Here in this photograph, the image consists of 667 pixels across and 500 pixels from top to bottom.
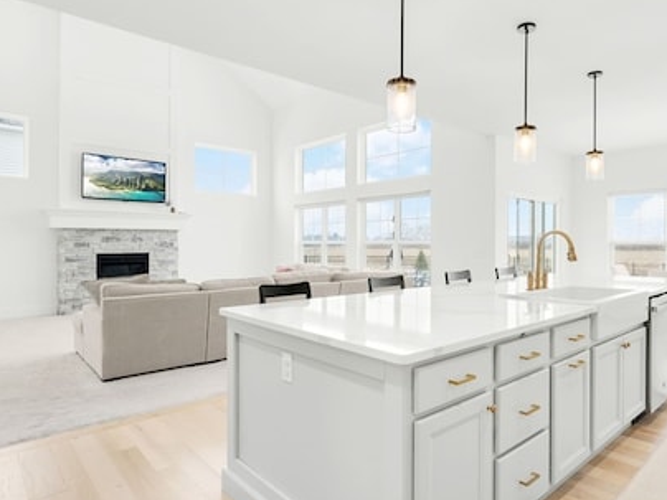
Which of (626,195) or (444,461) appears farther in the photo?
(626,195)

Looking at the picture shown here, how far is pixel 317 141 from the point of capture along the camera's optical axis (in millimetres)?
9311

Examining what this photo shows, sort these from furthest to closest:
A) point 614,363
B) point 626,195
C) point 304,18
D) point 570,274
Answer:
point 626,195 → point 570,274 → point 304,18 → point 614,363

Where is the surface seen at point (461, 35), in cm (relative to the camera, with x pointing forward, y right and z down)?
(330, 94, -155)

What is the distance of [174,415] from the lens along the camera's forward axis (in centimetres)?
331

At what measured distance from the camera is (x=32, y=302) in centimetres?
772

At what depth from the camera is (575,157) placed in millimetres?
7446

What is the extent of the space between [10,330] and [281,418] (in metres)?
6.03

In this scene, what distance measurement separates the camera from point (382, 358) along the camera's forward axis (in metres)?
1.34

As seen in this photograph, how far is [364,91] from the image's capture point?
466cm

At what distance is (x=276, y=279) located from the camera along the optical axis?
17.3ft

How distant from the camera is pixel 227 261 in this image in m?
9.87

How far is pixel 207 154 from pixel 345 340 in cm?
896

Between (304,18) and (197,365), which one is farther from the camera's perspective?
(197,365)

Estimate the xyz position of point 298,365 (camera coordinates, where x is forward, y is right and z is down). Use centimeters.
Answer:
(178, -12, 44)

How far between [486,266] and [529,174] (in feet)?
5.45

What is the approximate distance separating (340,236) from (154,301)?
5007 millimetres

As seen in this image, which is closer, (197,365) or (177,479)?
(177,479)

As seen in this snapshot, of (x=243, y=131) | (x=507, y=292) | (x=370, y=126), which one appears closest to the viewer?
(x=507, y=292)

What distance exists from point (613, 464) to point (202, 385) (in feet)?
10.0

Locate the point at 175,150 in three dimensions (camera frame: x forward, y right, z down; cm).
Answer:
(913, -285, -183)

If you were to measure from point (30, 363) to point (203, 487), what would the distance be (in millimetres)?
3288

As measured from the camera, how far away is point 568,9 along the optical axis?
2838mm
